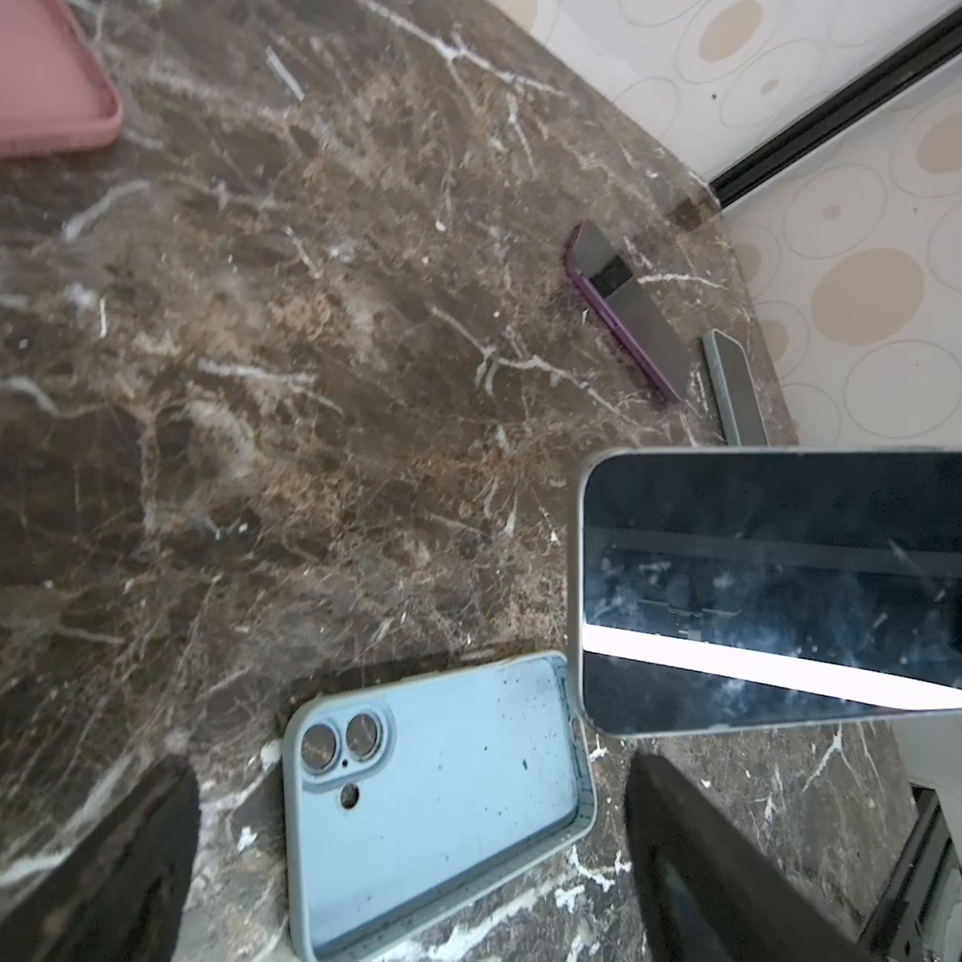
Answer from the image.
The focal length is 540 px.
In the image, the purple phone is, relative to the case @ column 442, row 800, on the right.
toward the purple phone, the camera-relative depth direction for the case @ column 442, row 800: farther
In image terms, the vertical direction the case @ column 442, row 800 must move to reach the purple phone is up.
